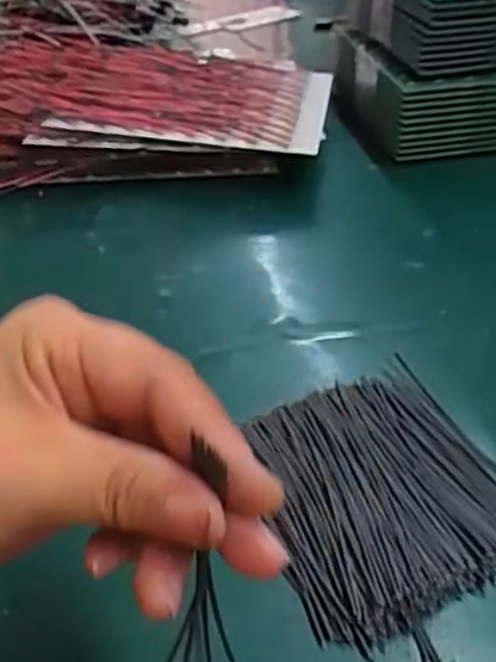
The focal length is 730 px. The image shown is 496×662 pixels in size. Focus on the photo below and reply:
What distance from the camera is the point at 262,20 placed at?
106.9cm

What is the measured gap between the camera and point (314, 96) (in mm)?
683

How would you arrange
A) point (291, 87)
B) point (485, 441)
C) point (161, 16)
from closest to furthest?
point (485, 441) < point (291, 87) < point (161, 16)

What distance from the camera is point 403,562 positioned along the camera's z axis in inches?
10.93

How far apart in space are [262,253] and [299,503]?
35.5 centimetres

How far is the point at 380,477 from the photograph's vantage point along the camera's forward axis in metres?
0.316

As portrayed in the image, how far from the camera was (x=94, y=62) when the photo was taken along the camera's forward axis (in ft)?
2.365

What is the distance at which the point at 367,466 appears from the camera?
0.320 metres

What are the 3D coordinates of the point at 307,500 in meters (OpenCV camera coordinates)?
(0.025, 0.072, 0.308)

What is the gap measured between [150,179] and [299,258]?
0.470 feet

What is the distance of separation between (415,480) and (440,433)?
36mm

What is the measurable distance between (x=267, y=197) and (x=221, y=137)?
6.8 cm

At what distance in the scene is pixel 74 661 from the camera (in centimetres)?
25.1

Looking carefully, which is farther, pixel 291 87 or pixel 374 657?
pixel 291 87

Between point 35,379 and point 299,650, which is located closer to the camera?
point 35,379

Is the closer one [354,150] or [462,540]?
[462,540]

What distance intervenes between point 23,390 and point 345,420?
0.609ft

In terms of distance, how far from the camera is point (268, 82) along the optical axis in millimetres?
713

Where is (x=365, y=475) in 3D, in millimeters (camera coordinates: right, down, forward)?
(51, 63, 316)

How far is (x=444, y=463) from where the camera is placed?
0.331 m

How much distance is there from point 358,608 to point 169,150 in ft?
1.378

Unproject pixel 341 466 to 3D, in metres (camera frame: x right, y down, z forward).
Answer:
(0.041, 0.060, 0.320)

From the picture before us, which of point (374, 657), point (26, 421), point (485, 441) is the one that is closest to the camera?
point (26, 421)
